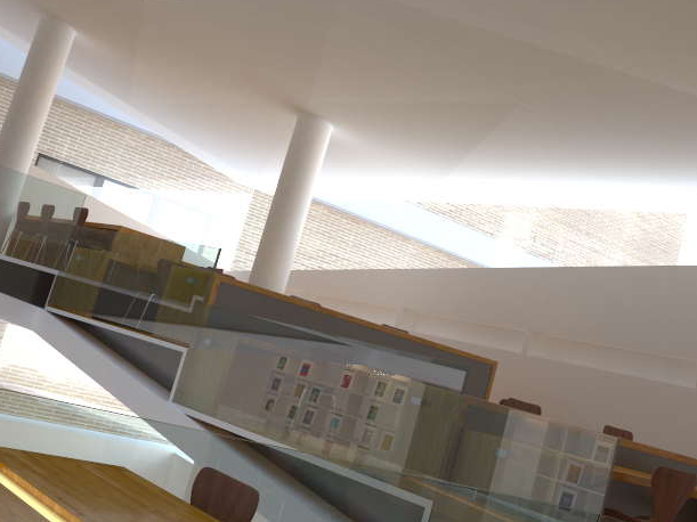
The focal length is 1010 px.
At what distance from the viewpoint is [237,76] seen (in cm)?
1150

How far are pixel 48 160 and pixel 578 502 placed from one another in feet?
36.9

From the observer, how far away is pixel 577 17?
662cm

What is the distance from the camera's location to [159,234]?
50.1ft

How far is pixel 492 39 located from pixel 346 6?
124 cm

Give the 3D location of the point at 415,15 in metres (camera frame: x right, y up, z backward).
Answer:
(0.52, 1.90, -7.73)

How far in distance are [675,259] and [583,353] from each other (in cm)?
141

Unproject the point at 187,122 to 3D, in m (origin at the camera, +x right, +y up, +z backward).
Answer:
(-2.26, 1.97, -14.49)

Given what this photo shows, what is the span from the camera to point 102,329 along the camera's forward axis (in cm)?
944

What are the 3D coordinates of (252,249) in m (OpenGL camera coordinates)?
(-1.47, 0.19, -15.88)

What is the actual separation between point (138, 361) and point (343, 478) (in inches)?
199

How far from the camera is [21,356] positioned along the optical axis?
14537 millimetres

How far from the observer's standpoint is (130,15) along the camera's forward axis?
1093cm

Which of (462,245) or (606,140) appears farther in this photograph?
(462,245)

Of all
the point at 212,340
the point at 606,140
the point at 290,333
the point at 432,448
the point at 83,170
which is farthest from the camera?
the point at 83,170

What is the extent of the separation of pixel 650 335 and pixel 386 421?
13.7 feet

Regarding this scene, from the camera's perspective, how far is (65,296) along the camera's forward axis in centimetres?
962

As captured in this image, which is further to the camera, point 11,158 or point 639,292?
point 11,158

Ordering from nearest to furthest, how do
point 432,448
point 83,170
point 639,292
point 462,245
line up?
point 432,448 → point 639,292 → point 462,245 → point 83,170

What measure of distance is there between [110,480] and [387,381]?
122 inches

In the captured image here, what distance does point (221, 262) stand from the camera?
16.2 metres

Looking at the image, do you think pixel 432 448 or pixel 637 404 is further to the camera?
pixel 637 404

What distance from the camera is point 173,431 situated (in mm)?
3719
